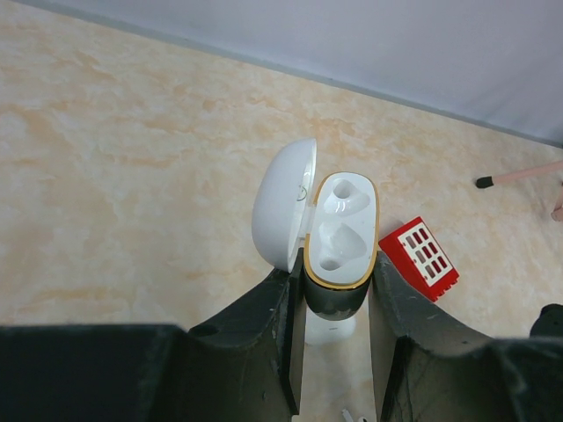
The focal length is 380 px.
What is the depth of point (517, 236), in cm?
66.2
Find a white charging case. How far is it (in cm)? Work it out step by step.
Location: (331, 219)
Endpoints: (259, 189), (377, 237)
Span in the image = √((377 − 259)² + (237 − 189)²) = 127 px
Real span ≈ 4.1 cm
Distance from the camera = focal length × real span ÷ span in the image = 380 × 4.1 ÷ 127 = 12.3 cm
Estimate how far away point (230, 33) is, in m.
0.53
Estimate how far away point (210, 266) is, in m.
0.39
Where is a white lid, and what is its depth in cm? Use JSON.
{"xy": [281, 200], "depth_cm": 11.2}
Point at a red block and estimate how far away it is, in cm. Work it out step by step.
Location: (411, 246)
Endpoints: (398, 228), (443, 294)
Span in the image = √((443 − 398)² + (294 − 228)²) = 80 px
Real span ≈ 9.9 cm
Distance from the camera = focal length × real span ÷ span in the image = 380 × 9.9 ÷ 80 = 47.0 cm
